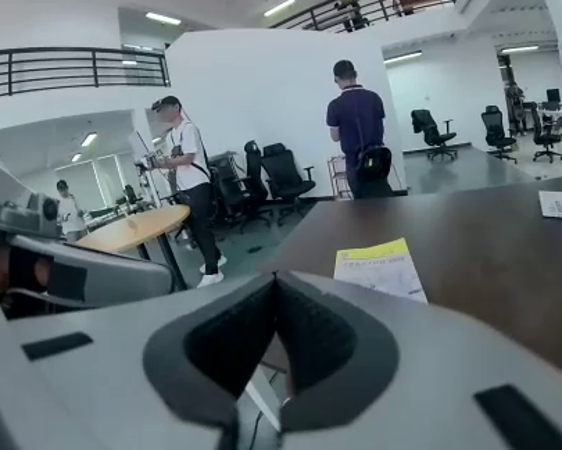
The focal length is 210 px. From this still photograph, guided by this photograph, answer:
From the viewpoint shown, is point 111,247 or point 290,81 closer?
point 111,247

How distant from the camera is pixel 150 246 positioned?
325.5 cm

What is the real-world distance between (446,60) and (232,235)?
231.02 inches

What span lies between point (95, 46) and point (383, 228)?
5.488 metres

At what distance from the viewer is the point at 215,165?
3079mm

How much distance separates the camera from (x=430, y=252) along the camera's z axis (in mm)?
514

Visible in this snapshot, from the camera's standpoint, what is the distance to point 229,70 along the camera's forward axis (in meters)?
2.903

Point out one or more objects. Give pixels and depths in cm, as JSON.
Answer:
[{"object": "book", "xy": [378, 268], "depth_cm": 51.4}]

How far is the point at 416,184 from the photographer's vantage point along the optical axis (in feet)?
9.883

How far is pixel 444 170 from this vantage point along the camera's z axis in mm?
3154

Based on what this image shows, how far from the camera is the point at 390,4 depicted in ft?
8.256

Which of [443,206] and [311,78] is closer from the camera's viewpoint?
[443,206]

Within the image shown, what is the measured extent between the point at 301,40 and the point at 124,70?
370.3 centimetres

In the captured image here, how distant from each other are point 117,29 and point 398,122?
274.77 inches

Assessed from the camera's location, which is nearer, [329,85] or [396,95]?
[329,85]

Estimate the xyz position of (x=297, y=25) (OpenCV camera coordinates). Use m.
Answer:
(0.427, -4.443, 3.390)

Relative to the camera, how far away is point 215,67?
298.2cm

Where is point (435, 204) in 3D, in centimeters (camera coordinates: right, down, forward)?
(59.9, -5.1, 72.0)
